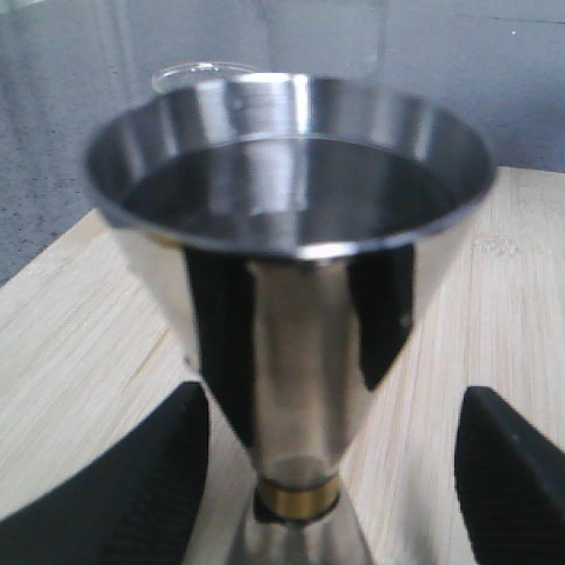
[request] Which way is the jigger seen at x=287, y=211 from the fingertips, left or right, and how far?
[reply] 0.3 inches left or so.
[request] Camera-to-jigger seen at x=287, y=211 range?
[reply] Close to 3.4 inches.
